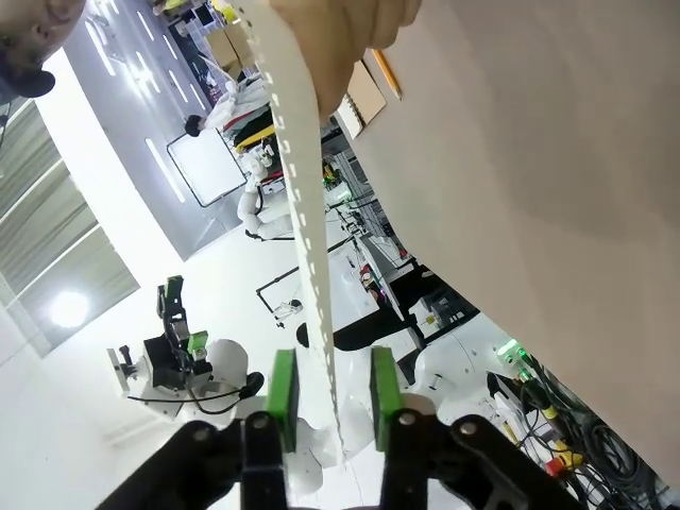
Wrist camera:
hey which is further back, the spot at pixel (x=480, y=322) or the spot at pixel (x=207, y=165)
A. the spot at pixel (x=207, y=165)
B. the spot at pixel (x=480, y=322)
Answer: A
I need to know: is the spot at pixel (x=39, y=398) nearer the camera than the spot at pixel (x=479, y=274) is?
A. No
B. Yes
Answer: A
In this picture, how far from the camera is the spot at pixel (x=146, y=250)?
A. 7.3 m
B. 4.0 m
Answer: B
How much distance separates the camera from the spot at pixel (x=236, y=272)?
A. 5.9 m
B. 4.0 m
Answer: B
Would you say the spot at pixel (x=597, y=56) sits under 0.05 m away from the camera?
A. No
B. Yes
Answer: A
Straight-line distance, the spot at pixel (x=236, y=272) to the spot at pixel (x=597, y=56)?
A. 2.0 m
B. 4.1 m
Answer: B
